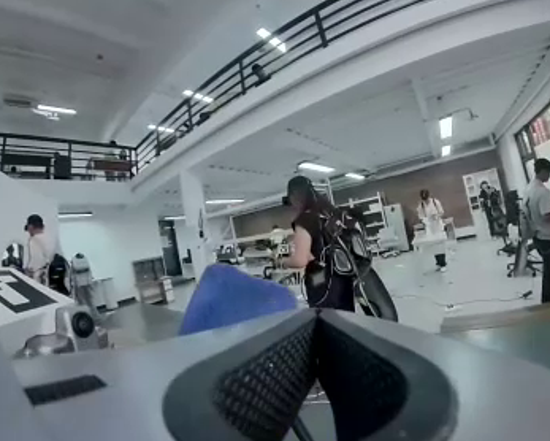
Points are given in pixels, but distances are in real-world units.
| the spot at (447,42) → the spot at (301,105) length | 152.6 centimeters |
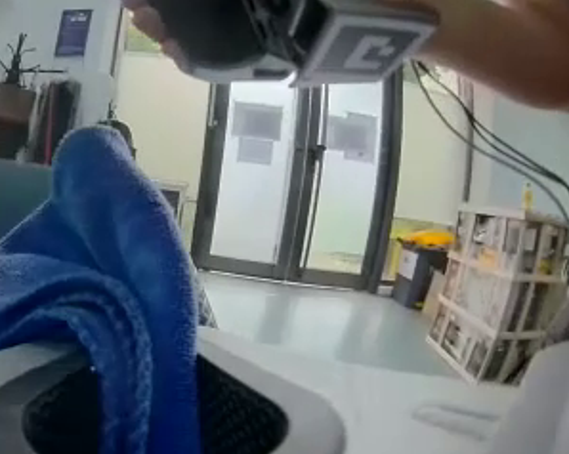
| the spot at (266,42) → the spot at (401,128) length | 301.1 centimeters |
